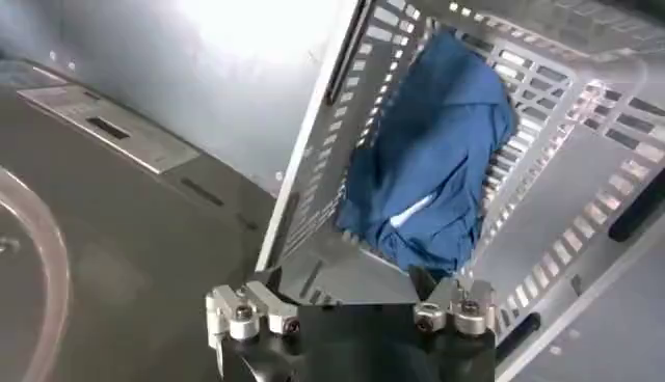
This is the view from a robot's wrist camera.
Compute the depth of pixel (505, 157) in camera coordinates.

36.0 cm

